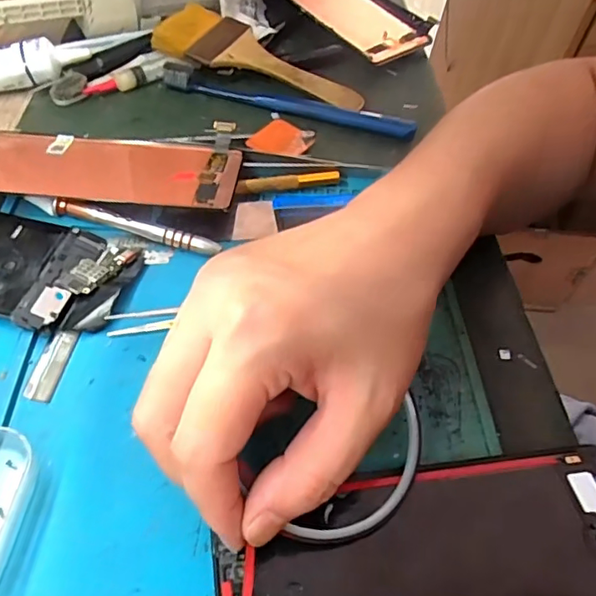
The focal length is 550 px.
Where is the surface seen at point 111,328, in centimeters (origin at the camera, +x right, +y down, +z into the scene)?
(-8.9, 1.5, 25.6)

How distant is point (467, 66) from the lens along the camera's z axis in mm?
1235

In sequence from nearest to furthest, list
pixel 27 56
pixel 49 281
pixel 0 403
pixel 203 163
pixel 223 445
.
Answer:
1. pixel 223 445
2. pixel 0 403
3. pixel 49 281
4. pixel 203 163
5. pixel 27 56

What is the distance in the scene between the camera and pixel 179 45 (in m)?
0.394

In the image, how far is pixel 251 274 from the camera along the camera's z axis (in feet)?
0.578

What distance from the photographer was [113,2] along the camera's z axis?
0.402 meters

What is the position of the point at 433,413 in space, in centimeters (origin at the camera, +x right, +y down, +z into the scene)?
(6.0, 5.1, 24.9)

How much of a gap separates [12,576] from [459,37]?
1.262 metres

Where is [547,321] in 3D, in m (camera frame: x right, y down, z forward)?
(0.560, 0.051, 1.272)

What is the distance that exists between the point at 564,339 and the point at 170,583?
123.2 centimetres

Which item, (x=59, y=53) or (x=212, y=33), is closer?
(x=59, y=53)

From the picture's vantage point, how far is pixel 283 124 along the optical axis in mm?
373

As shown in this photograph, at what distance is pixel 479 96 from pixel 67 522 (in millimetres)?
293

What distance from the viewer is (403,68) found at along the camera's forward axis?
43.3 cm

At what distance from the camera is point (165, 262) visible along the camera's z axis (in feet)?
0.942

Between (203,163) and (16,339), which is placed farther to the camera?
(203,163)

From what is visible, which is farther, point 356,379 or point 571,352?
point 571,352

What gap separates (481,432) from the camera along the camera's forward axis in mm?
246

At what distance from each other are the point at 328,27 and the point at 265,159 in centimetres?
17.8

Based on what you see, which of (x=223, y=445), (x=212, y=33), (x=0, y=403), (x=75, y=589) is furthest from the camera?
(x=212, y=33)

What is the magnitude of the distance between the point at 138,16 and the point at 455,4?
893 millimetres

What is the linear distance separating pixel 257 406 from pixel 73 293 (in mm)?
138

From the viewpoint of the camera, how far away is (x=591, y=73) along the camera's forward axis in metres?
0.326
